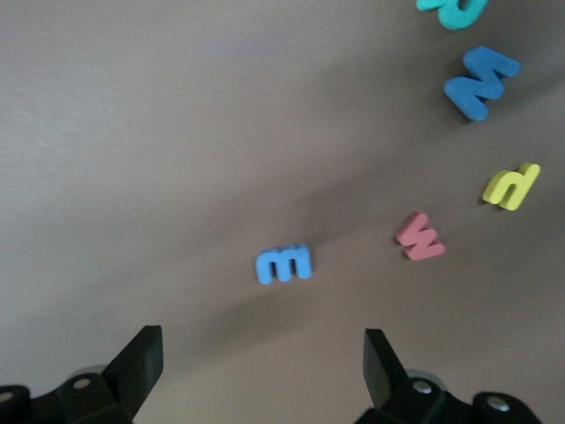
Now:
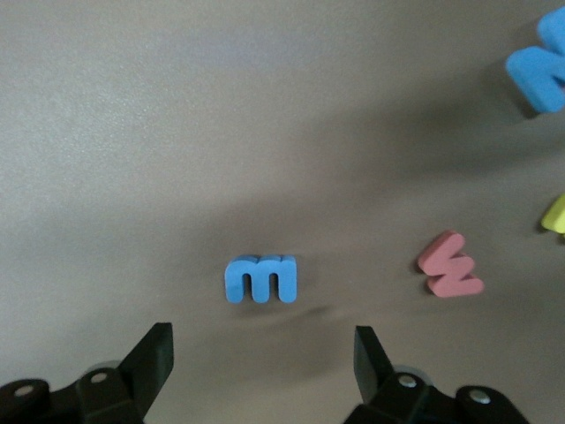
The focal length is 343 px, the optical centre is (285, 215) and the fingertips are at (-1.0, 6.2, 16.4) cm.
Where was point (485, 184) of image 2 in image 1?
[438, 174]
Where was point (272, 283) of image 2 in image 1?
[291, 266]
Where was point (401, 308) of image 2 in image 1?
[387, 272]
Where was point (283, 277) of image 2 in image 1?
[300, 261]
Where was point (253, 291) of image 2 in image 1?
[278, 274]
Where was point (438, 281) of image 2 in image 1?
[412, 249]
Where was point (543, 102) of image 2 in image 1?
[472, 113]
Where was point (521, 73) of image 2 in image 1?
[454, 95]
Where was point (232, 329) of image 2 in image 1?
[264, 302]
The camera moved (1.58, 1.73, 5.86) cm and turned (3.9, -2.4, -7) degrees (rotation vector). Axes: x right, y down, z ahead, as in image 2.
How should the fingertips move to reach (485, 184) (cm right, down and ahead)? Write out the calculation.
In image 1: (438, 174)
Lens distortion: small
Without the rotation = (438, 174) rotated by (-3.9, 2.4, 7) degrees = (457, 217)
Parallax in y = 217 - 184 = 33 px
Pixels from centre = 217 - 215 = 2 px
Depth = (focal length * move down - pixels from centre * move ahead) / parallax = (343 * 1.73 - 2 * 5.86) / 33 = (593.39 - 11.72) / 33 = 581.67 / 33 = 17.6 cm
Right of the camera = (x - centre x) * depth / focal length = (485 - 285) * 17.6 / 343 = 10.3 cm
Down from the camera = (y - centre y) * depth / focal length = (184 - 215) * 17.6 / 343 = -1.6 cm
From the fingertips = (right, down, depth) - fingertips = (10.3, -1.6, 17.6) - (-1.0, 6.2, 16.4) = (11.3, -7.8, 1.2) cm
Between the fingers? no
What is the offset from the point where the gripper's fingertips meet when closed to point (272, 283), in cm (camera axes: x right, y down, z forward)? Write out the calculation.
In image 1: (291, 266)
Lens distortion: small
Without the rotation = (291, 266) rotated by (-3.9, 2.4, 7) degrees = (298, 291)
Parallax in x = 298 - 272 = 26 px
Pixels from centre = 298 - 285 = 13 px
Depth = (focal length * move right - pixels from centre * move ahead) / parallax = (343 * 1.58 - 13 * 5.86) / 26 = (541.94 - 76.18) / 26 = 465.76 / 26 = 17.9 cm
Right of the camera = (x - centre x) * depth / focal length = (272 - 285) * 17.9 / 343 = -0.7 cm
Down from the camera = (y - centre y) * depth / focal length = (283 - 215) * 17.9 / 343 = 3.5 cm
From the fingertips = (right, down, depth) - fingertips = (-0.7, 3.5, 17.9) - (-1.0, 6.2, 16.4) = (0.3, -2.7, 1.5) cm
Between the fingers? no
